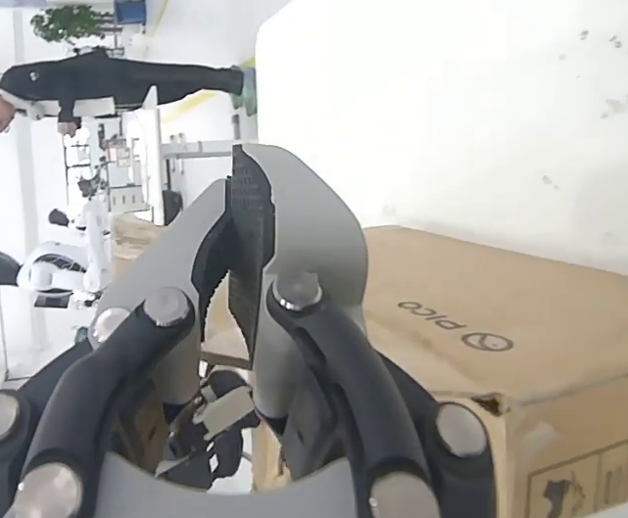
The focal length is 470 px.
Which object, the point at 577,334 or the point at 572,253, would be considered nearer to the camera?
the point at 577,334

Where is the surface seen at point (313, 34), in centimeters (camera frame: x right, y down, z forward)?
(0.1, -28.7, 57.9)

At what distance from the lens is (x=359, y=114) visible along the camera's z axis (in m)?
0.51

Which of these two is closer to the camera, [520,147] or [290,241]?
[290,241]

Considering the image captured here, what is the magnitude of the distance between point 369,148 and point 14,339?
786.6cm

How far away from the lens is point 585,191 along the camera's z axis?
0.29 metres

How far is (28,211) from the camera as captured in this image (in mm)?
6120

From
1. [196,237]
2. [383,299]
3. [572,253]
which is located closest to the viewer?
[196,237]

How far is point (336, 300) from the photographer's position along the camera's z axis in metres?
0.10

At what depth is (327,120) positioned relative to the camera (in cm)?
57.7

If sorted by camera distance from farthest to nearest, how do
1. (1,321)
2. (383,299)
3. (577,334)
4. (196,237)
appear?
(1,321) → (383,299) → (577,334) → (196,237)

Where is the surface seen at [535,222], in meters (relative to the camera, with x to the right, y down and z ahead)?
(0.143, -0.024, 0.326)

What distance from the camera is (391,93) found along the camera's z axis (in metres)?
0.44

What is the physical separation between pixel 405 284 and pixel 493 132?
0.482 feet

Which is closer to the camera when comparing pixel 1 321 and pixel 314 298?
pixel 314 298

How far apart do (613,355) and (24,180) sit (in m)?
7.20

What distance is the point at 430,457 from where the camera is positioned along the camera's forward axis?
0.241ft

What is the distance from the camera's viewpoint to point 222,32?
121.72 inches

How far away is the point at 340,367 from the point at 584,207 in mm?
266

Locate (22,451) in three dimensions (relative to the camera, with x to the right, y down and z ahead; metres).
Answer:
(-0.040, 0.027, 0.064)

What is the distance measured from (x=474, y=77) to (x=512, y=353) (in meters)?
0.23

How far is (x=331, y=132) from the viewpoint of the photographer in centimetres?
57.7

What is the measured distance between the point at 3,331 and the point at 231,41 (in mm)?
6151
